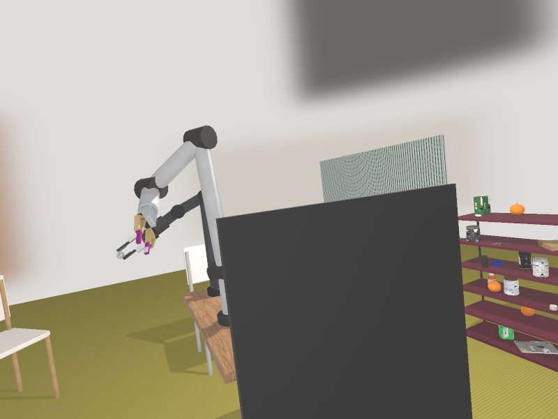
Comparing how far the point at (224, 308) and the point at (26, 412) are from the camera, the farther is the point at (26, 412).
Comparing how far the point at (206, 308) and the point at (143, 223) are from the camera, the farther is the point at (206, 308).
Comparing how far the point at (426, 325) and the point at (494, 330) are from the camera, the farther is the point at (494, 330).
The point at (494, 330) lies at a distance from the point at (224, 308) of about 7.2 ft.
From the point at (206, 308) to the point at (120, 248) it is 1.5 ft.
In this image, the depth of the point at (120, 248) is roughly 4.6 ft.
